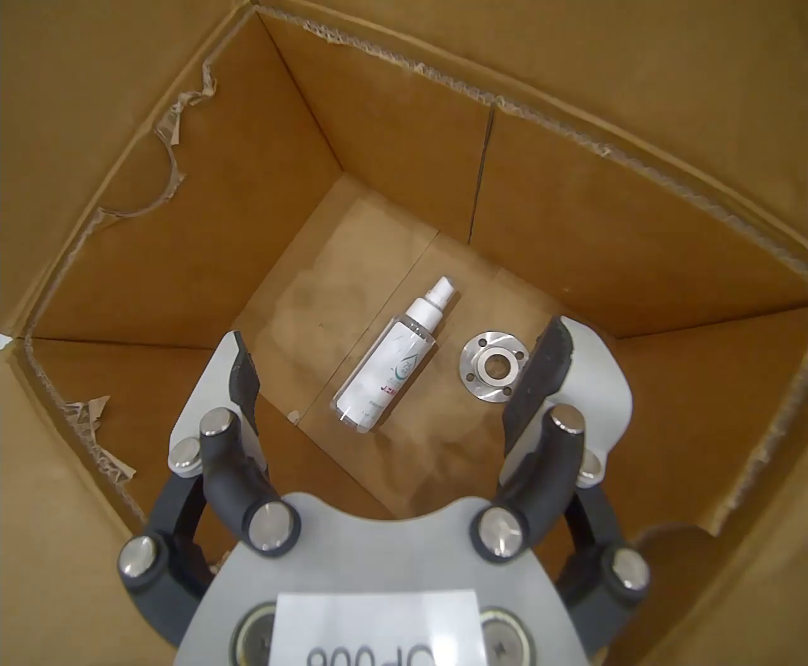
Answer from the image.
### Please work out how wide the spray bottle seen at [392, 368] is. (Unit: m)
Probably around 0.040m.

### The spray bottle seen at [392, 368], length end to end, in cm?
It measures roughly 13.6cm.

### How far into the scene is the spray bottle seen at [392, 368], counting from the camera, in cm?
It's about 23.0cm away.

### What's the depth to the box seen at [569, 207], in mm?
It's roughly 145mm from the lens.

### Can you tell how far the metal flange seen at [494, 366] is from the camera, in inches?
Around 9.3in.

